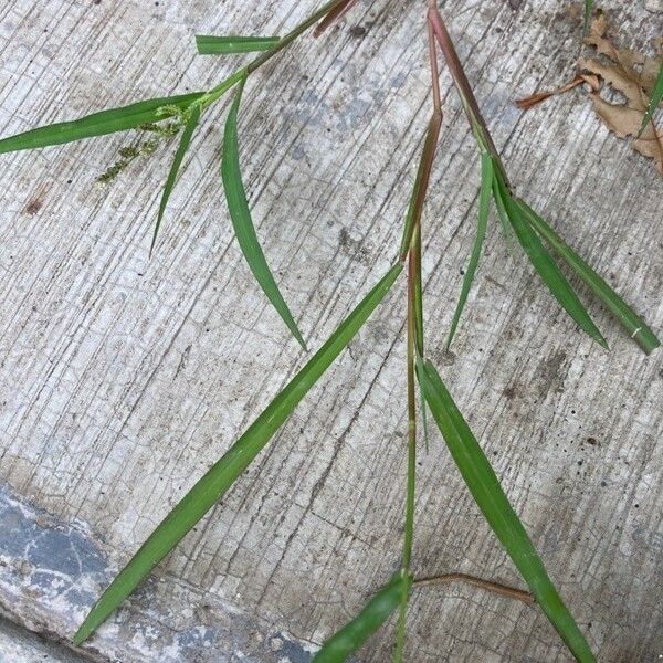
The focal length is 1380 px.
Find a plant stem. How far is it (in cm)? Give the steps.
Position in the image: (416, 332)
Endpoints: (399, 658), (432, 0)
Size in the image = √((432 - 399)² + (658 - 0)²) = 659 px
True size ≈ 19.0 cm
Distance = focal length · true size / size in the image = 1380 · 19.0 / 659 = 39.8 cm
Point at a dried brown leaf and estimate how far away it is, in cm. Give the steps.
Position in the image: (619, 81)
Endpoints: (585, 39), (662, 172)
Size in the image = √((662 - 585)² + (172 - 39)²) = 154 px
True size ≈ 4.9 cm
Distance = focal length · true size / size in the image = 1380 · 4.9 / 154 = 43.9 cm
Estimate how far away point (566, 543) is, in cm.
41.2
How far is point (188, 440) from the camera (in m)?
0.417
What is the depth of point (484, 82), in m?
0.445
